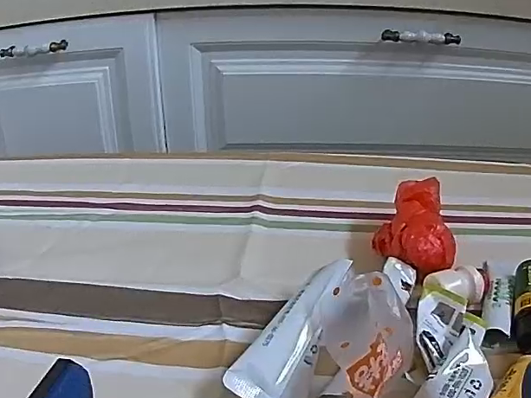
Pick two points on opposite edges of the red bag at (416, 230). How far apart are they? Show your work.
True span ≈ 5.3 cm
Edges: (370, 243), (445, 223)
Span in pixels = √((445 - 370)² + (243 - 223)²) = 78 px
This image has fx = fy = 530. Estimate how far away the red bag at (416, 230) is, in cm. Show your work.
Distance = focal length · true span / span in pixels = 530 · 5.3 / 78 = 36.0 cm
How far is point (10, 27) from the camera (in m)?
0.702
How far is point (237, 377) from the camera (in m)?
0.244
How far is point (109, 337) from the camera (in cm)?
29.1
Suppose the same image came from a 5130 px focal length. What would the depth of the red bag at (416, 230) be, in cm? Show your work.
Distance = focal length · true span / span in pixels = 5130 · 5.3 / 78 = 348.6 cm
